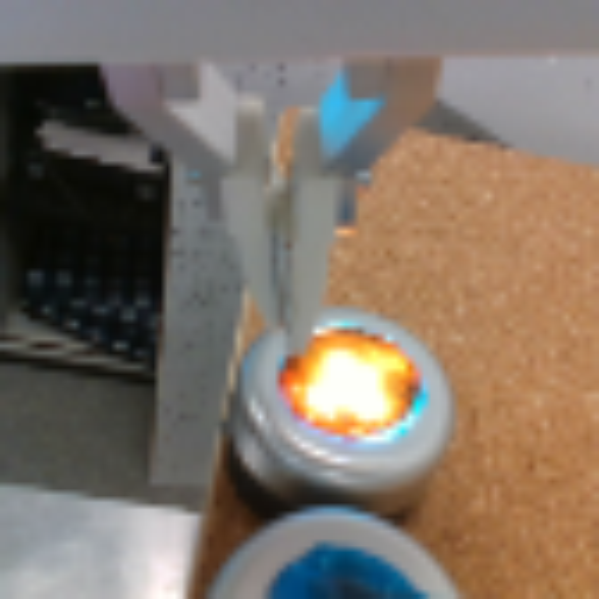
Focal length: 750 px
How much further away from here is the surface at (67, 181) than the red button @ (345, 395)? Give it in mm.
1295

At what distance from the camera does the surface at (509, 552) appear? Give it in mm.
239

Compared with the surface at (139, 402), is the surface at (545, 345) farther from the camera? (Y/N)
N

Tell me how much more distant the surface at (167, 360) is than the surface at (467, 552). Give it in mm.
1033

Tell me the distance from the viewpoint to the surface at (431, 381). Give it in mm.
235

